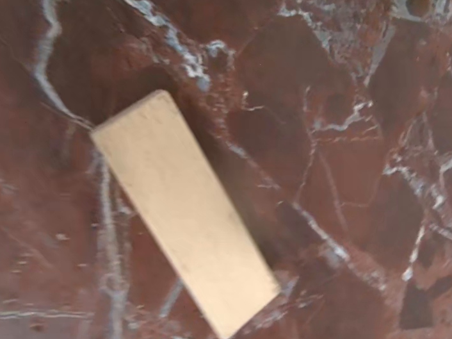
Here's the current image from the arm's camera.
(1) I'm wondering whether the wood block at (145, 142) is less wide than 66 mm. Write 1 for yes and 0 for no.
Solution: 1
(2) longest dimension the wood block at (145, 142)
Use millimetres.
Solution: Probably 90 mm.
